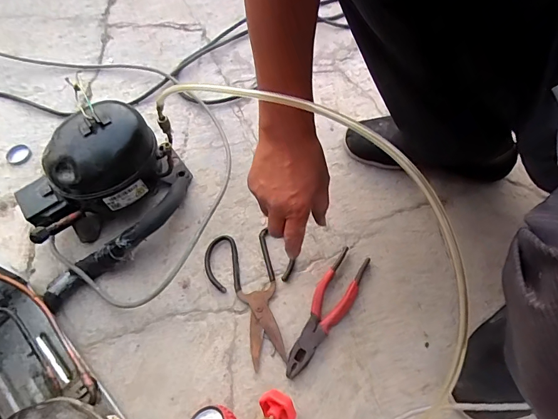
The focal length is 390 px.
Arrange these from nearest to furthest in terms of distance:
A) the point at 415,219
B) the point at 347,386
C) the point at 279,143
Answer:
1. the point at 279,143
2. the point at 347,386
3. the point at 415,219

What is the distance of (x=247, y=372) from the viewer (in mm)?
514

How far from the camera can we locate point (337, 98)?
0.74 metres

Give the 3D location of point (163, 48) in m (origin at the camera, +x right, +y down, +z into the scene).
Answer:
(-0.247, -0.344, 0.824)

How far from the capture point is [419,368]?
1.667 feet

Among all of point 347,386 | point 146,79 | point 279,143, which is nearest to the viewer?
point 279,143

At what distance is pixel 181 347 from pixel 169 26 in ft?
2.25

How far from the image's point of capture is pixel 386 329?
53.5cm

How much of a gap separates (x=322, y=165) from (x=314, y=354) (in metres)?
0.25

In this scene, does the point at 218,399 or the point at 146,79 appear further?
the point at 146,79

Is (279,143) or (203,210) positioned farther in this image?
(203,210)

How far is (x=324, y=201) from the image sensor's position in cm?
48.7

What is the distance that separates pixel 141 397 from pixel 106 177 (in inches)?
11.43

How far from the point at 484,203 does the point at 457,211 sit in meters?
0.05

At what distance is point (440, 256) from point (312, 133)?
0.958 ft

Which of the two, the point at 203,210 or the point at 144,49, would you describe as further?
the point at 144,49

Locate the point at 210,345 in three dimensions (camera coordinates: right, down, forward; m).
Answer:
(-0.093, 0.186, 0.533)

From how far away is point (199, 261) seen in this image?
59.1 cm

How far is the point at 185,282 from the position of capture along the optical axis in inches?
22.70

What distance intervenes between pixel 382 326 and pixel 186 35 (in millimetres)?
716

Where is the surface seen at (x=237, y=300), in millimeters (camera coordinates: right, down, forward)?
(-60, 130, 556)

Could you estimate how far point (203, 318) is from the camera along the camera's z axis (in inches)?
21.73

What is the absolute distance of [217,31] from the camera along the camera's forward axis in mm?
827
